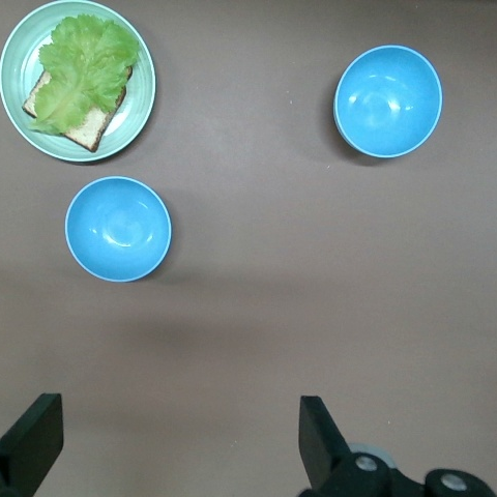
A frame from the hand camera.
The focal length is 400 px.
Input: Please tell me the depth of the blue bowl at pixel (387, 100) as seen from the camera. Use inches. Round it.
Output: Roughly 21 in from the viewpoint.
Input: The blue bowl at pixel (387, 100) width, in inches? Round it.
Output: 5 in or so.
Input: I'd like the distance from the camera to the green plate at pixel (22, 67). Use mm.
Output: Somewhere near 523 mm.
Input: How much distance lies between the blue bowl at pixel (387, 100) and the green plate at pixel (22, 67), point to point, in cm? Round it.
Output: Approximately 49 cm.
